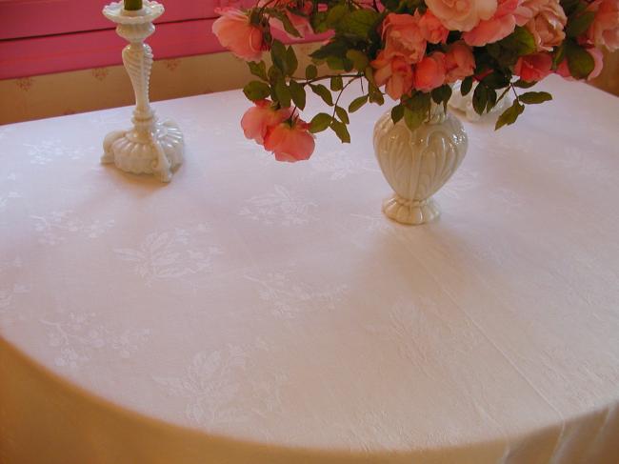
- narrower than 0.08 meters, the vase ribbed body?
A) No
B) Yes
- A
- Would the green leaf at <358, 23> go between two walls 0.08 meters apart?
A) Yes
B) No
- A
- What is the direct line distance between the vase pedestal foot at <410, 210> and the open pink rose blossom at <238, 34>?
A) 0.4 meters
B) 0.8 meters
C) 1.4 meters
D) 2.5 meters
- A
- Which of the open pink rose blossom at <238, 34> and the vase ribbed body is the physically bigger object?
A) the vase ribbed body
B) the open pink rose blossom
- A
